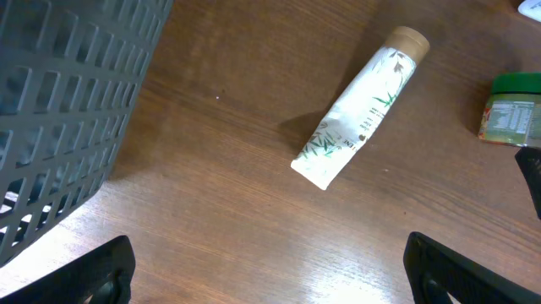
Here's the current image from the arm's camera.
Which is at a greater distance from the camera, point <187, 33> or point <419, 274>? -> point <187, 33>
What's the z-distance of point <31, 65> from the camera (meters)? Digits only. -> 0.148
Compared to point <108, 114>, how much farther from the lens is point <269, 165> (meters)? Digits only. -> 0.095
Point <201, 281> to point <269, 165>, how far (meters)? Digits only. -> 0.194
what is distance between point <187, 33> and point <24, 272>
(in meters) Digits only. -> 0.397
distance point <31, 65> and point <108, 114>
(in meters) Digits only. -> 0.130
